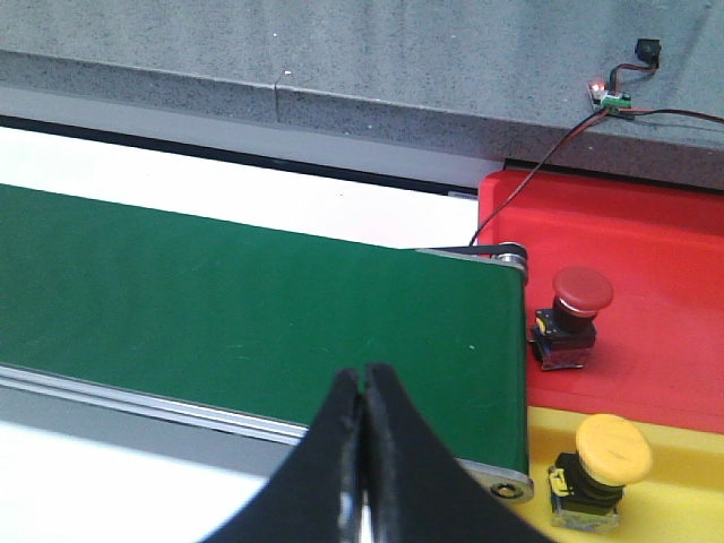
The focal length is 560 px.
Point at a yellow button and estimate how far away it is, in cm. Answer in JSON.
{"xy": [614, 451], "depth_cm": 28.5}
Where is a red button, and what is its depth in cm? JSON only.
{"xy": [582, 287], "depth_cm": 36.9}
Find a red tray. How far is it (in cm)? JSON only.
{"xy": [652, 238], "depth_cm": 52.3}
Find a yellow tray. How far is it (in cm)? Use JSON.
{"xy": [677, 506], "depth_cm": 34.4}
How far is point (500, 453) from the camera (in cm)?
29.2
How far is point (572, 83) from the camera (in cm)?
54.1
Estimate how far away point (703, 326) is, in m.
0.45
